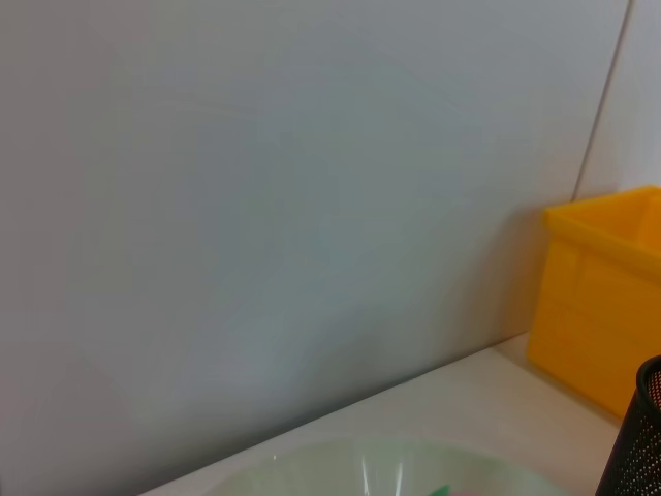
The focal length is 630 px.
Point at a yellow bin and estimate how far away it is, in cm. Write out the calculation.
Location: (597, 319)
Opposite edges: (594, 199), (594, 400)
Span in the image = 400 − 199 = 201 px
True span ≈ 13.9 cm
Depth = focal length × true span ÷ span in the image = 630 × 13.9 ÷ 201 = 43.6 cm
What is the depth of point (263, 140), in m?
0.281
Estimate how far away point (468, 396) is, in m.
0.422
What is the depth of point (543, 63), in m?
0.386
